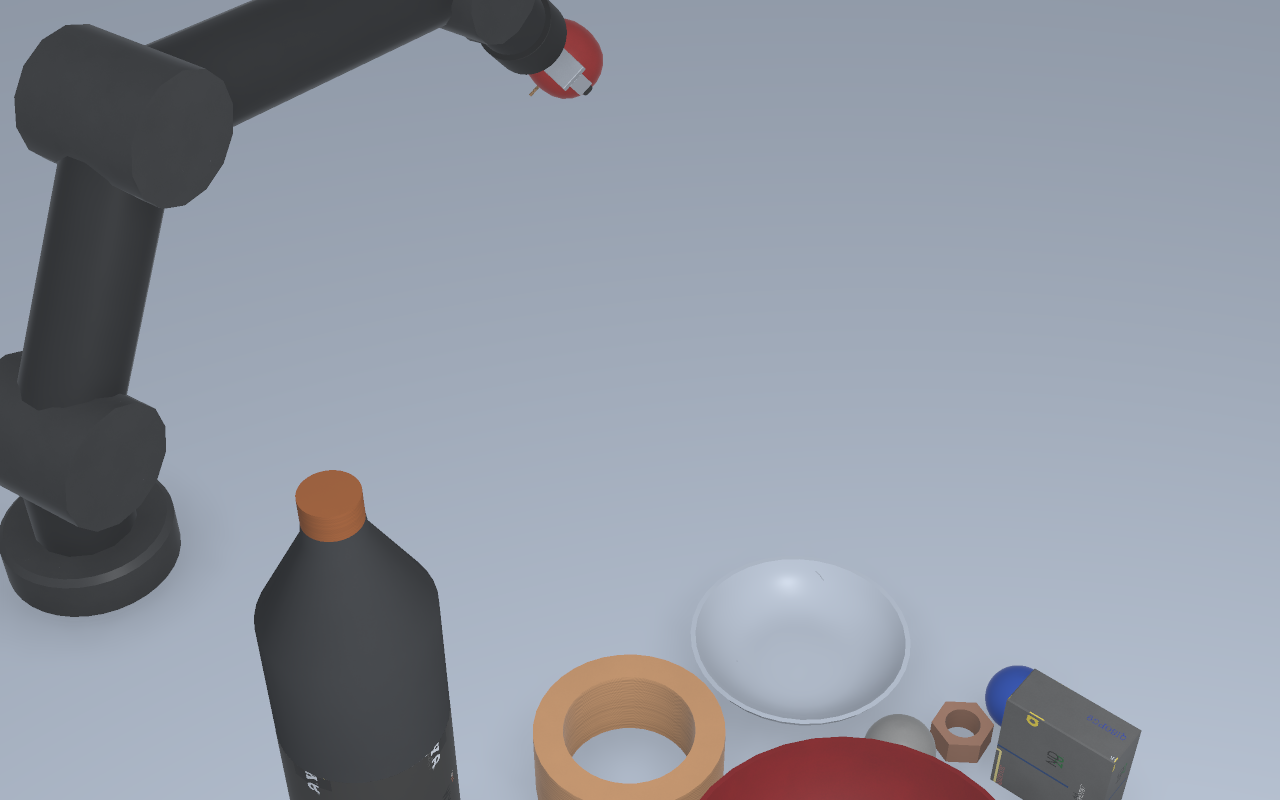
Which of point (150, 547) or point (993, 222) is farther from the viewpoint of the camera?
point (993, 222)

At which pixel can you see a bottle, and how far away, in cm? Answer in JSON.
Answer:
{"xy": [355, 658], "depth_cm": 86.3}

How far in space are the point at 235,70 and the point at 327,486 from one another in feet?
1.260

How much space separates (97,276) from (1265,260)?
89.1 centimetres

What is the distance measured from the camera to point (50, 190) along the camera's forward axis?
154.2cm

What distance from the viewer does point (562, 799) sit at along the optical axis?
1052 mm

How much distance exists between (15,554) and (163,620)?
0.102m

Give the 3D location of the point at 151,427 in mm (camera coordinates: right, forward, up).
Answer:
(-303, 1164, -17)

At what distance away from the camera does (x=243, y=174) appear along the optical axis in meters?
1.559

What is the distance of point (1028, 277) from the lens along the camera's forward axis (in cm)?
145.8

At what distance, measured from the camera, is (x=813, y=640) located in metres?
1.181

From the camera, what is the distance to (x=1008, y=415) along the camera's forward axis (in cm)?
134.1

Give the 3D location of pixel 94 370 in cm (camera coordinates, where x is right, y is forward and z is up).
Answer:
(-32.7, 112.5, 1.8)

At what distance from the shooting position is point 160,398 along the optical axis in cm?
135.4

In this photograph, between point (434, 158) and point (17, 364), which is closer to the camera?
point (17, 364)

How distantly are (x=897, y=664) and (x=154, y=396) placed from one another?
1.881 ft

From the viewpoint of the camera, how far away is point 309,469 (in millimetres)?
1300

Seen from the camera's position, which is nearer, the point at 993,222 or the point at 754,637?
the point at 754,637
